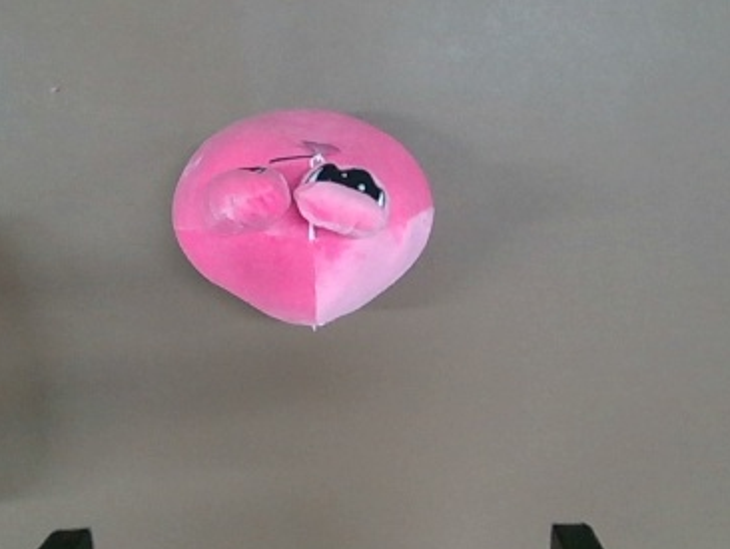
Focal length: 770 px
Let me know the depth of the toy at pixel <308, 220>. (Unit: inches) Use a full sentence. -> From the viewpoint of this photo, the toy at pixel <308, 220> is 18.9 inches away.
i need the depth for the spot at <146, 306>
(Unit: inches) Use a full sentence. -> Seen from the camera, the spot at <146, 306> lies at a depth of 26.0 inches.
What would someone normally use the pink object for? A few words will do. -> Cuddling or playing with
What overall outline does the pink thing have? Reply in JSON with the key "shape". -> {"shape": "rounded, tapering to a blunt point at the bottom"}
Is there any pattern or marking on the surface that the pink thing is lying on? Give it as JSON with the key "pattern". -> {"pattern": "plain, with no clear pattern"}
Measure how far the spot at <164, 418> and the toy at pixel <308, 220> are from each other. (Unit: inches) Use a full sentence. -> The straight-line distance between the spot at <164, 418> and the toy at pixel <308, 220> is 11.4 inches.
What's the z-distance of the spot at <164, 418> from the camera in inches? Use a full sentence. -> The distance from the camera to the spot at <164, 418> is 26.7 inches.
